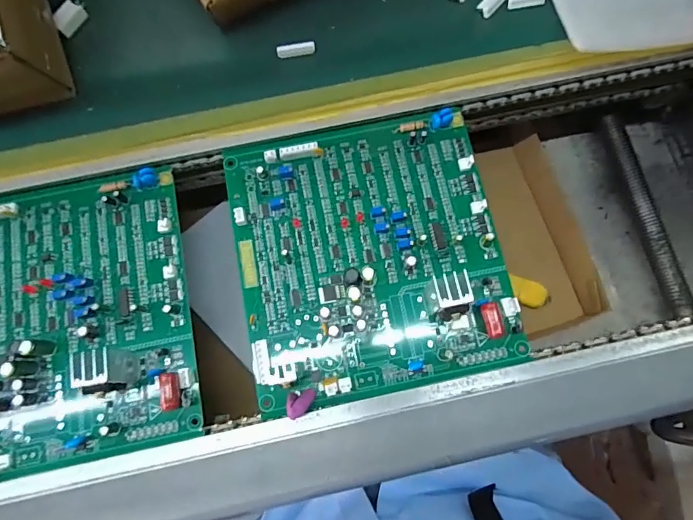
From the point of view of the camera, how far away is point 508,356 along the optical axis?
0.280 metres

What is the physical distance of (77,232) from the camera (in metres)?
0.311

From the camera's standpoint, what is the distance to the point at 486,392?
26.8 centimetres

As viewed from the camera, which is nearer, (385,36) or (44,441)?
(44,441)

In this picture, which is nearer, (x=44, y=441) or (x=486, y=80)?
(x=44, y=441)

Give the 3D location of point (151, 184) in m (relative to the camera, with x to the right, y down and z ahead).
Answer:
(-0.139, -0.054, 0.316)

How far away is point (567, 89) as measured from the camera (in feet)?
1.083

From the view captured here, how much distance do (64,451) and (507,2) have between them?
0.441 m

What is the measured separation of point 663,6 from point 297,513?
52.4cm

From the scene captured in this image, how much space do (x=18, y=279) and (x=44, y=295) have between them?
23 millimetres

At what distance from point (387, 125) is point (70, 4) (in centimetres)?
26.1

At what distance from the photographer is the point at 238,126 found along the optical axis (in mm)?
321

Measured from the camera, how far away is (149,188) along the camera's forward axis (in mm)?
316

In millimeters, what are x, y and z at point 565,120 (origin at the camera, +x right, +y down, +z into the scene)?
(210, -133, 413)

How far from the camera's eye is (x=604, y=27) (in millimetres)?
311

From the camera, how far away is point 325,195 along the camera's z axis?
311 millimetres

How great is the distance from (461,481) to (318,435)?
0.220m

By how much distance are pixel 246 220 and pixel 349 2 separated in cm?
19.0

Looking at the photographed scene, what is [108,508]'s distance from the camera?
0.849ft

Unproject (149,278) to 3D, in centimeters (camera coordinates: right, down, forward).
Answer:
(-13.4, 1.3, 30.2)

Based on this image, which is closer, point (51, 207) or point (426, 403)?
point (426, 403)
